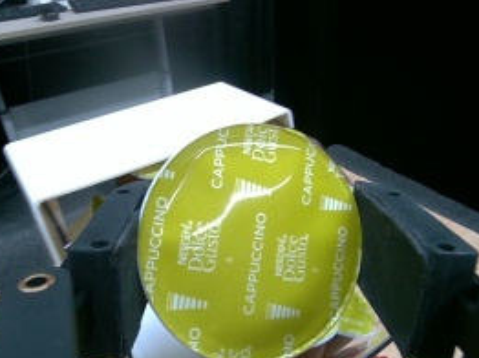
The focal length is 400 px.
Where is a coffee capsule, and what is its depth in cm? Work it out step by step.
Position in the image: (247, 243)
Opposite edges: (138, 245), (361, 245)
Apparent size = 361 - 138 = 223 px
Physical size: about 4.5 cm
Depth = focal length * physical size / apparent size = 400 * 4.5 / 223 = 8.1 cm
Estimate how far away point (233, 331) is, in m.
0.072
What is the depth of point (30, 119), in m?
1.667
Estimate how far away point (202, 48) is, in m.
2.110
